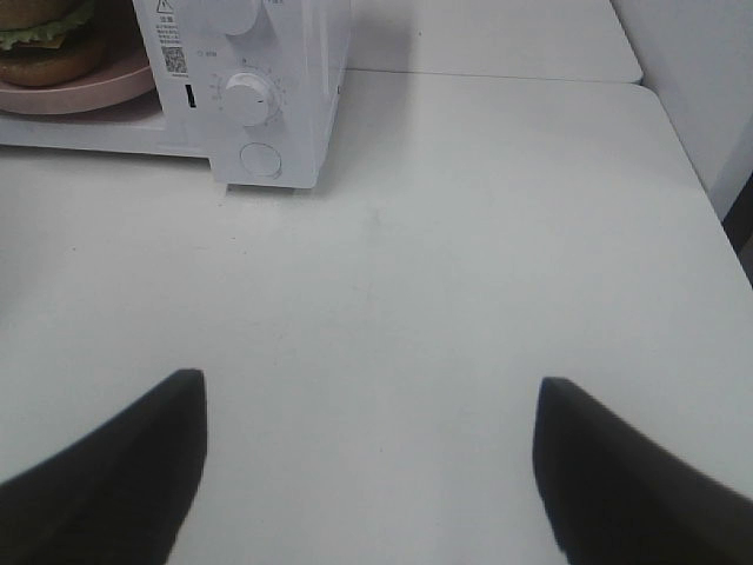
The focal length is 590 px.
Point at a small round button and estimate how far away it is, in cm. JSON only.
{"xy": [262, 161], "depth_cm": 49.6}
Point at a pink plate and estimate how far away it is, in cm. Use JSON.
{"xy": [121, 79], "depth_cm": 50.8}
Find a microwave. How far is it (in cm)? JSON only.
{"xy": [241, 79], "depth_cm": 43.4}
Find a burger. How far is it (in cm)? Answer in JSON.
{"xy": [51, 44], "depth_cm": 51.1}
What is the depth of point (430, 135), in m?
0.59
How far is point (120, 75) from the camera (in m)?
0.52
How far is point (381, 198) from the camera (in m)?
0.53
